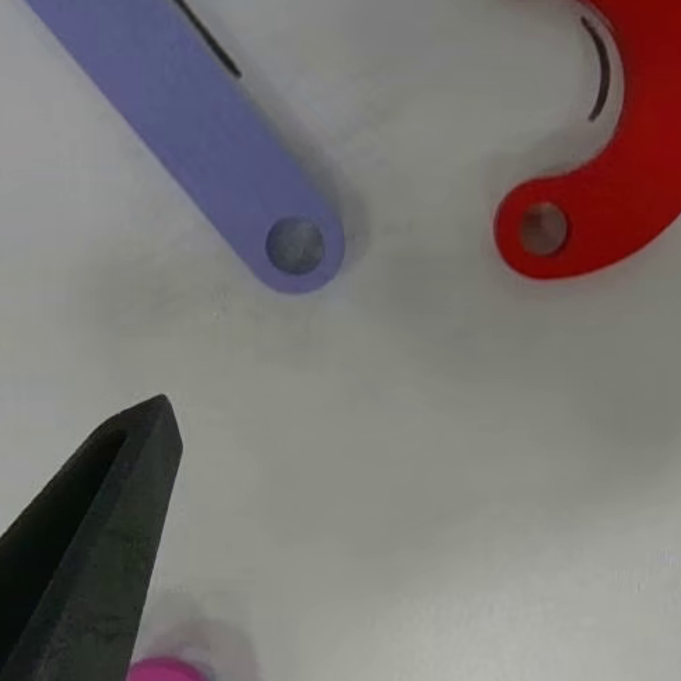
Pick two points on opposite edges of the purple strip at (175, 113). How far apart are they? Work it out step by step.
True size ~ 1.8 cm
Edge pixels: (143, 140), (227, 71)
Apparent size = sqrt((227 - 143)**2 + (140 - 71)**2) = 109 px
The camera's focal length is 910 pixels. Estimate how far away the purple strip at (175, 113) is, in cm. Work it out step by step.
Depth = focal length * true size / apparent size = 910 * 1.8 / 109 = 15.0 cm
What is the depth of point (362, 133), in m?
0.162
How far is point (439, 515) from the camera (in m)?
0.179
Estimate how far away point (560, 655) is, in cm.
18.8
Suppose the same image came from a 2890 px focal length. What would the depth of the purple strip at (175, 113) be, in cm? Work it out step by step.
Depth = focal length * true size / apparent size = 2890 * 1.8 / 109 = 47.7 cm
